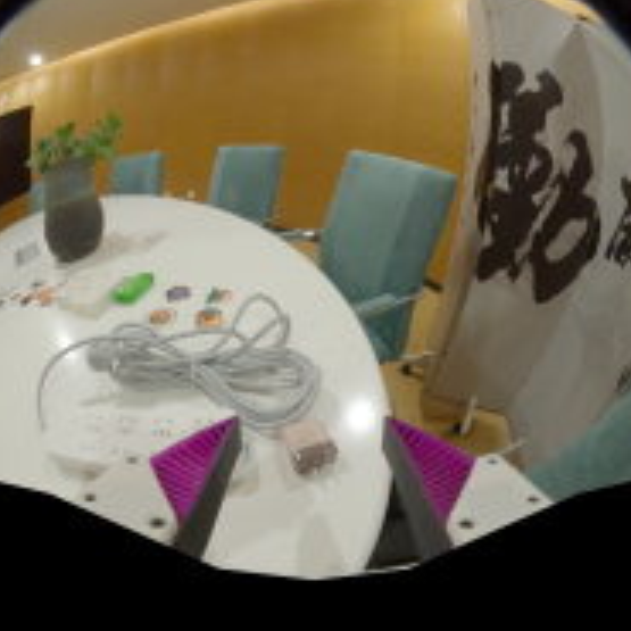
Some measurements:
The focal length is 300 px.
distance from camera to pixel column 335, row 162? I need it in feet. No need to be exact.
8
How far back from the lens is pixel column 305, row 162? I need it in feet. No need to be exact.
8
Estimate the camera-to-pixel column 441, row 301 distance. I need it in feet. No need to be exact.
4
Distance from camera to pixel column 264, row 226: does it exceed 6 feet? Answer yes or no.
no
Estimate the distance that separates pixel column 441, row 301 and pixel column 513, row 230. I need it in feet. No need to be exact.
2
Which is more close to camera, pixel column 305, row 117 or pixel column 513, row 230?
pixel column 513, row 230
